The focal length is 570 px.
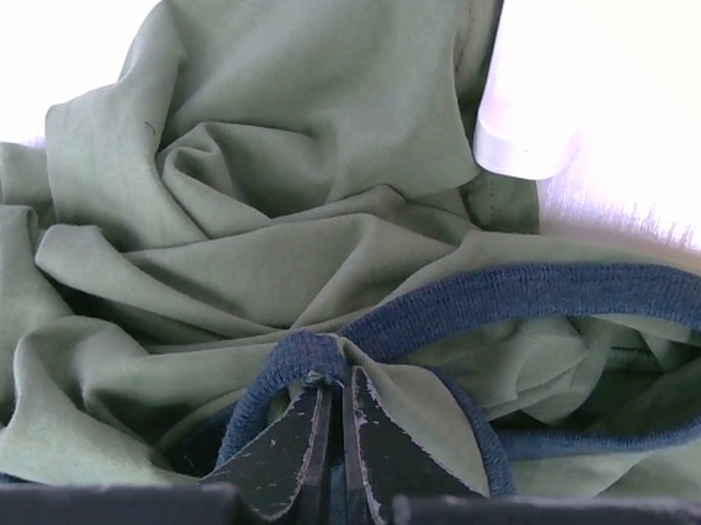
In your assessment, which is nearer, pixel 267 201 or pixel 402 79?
pixel 402 79

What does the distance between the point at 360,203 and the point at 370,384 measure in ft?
0.231

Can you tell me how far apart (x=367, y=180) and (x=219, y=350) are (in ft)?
0.223

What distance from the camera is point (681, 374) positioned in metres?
0.173

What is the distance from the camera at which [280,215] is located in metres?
0.197

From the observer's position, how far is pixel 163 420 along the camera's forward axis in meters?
0.160

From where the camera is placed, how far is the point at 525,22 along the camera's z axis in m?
0.167

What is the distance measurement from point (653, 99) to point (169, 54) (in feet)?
0.518

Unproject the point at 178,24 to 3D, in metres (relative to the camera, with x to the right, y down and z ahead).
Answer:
(-0.062, -0.086, 0.211)

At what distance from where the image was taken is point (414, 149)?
0.170 metres

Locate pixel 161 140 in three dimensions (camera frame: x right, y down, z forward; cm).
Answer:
(-6.3, -4.0, 19.2)

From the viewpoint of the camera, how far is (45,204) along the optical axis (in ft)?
0.709

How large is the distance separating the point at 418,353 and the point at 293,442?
0.076 m

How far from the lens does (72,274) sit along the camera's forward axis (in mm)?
178

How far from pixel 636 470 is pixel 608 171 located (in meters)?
0.099

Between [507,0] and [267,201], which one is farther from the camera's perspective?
[267,201]

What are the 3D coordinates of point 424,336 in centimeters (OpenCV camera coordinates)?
(2.0, 2.0, 15.5)

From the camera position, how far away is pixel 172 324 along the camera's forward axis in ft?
0.576

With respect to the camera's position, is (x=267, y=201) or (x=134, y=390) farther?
(x=267, y=201)

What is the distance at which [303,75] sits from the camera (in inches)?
7.41
